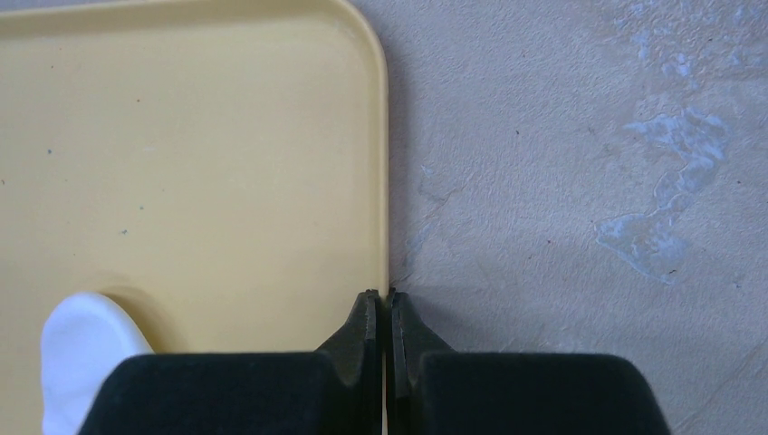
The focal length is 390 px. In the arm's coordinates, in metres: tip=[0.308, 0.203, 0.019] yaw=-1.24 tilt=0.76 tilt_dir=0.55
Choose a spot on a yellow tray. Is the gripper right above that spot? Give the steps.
Yellow tray: pixel (193, 111)
Going straight down, the gripper lands at: (389, 288)
Offset right in the image ≈ -0.082 m
Offset up in the image ≈ 0.070 m
Image right, in the arm's axes = (cos(yaw), sin(yaw)) = (cos(-1.24), sin(-1.24)) = (0.325, -0.946)
Image up, in the arm's axes = (-sin(yaw), cos(yaw)) = (0.946, 0.325)
Move = offset right · image right + offset up · image up = -0.082 · (0.325, -0.946) + 0.070 · (0.946, 0.325) = (0.040, 0.100) m
Target = tip + move = (0.308, 0.203) + (0.040, 0.100) = (0.348, 0.303) m
Length of the move = √(0.040² + 0.100²) = 0.108 m
Lined up (within 0.02 m)? 0.108 ≥ 0.02, so no
